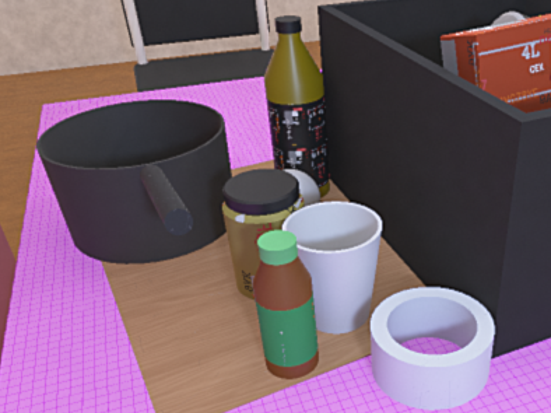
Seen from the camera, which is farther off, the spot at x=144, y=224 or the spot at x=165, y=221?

the spot at x=144, y=224

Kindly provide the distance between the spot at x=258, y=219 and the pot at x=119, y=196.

171 millimeters

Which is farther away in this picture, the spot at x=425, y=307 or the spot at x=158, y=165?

the spot at x=158, y=165

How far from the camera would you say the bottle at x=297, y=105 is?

740 millimeters

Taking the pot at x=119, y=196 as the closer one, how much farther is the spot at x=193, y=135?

162 millimeters

